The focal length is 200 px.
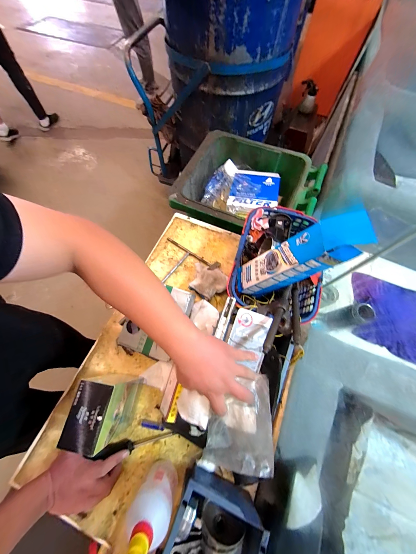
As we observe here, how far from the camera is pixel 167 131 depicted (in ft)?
4.248

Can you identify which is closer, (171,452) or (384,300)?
(171,452)

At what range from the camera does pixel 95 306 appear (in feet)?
4.921

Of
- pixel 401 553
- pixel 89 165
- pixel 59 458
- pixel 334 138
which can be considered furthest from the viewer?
pixel 89 165

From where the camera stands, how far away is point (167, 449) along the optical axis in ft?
1.516

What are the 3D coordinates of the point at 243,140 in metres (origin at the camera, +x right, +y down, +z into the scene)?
(0.169, -0.643, 0.935)

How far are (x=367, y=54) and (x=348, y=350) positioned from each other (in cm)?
193.4

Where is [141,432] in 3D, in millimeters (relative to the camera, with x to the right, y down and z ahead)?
(-159, 371, 471)

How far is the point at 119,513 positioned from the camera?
0.414 metres

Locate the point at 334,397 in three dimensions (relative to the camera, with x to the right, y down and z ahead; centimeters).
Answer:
(35.3, 33.8, 55.5)

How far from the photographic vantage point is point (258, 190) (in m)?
0.881

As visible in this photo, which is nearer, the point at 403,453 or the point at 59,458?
the point at 59,458

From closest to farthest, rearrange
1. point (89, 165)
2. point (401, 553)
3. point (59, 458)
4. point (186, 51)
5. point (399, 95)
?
point (59, 458) < point (401, 553) < point (186, 51) < point (399, 95) < point (89, 165)

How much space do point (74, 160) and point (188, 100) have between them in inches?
69.36

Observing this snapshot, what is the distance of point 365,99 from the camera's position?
1.398 metres

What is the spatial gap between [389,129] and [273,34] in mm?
1172

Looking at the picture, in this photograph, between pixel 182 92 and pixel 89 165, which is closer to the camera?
pixel 182 92

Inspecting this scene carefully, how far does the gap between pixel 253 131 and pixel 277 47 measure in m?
0.330

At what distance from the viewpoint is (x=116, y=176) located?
1981mm

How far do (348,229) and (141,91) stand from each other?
4.928 ft

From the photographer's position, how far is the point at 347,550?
2.120ft

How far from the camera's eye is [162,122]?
1.247 meters

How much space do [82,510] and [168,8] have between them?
1624mm
